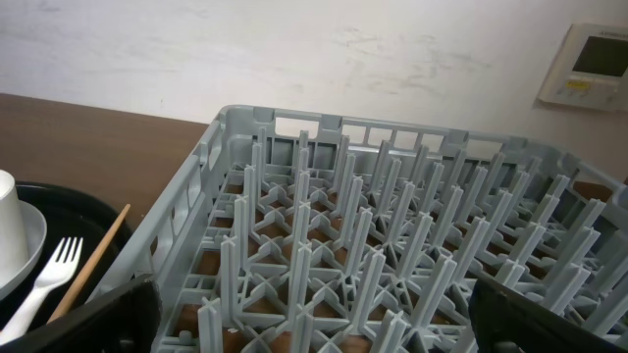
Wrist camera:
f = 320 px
<question>The white fork: nearer than 13 centimetres to the end effector's fingertips?
[A] Yes
[B] No</question>
<answer>[B] No</answer>
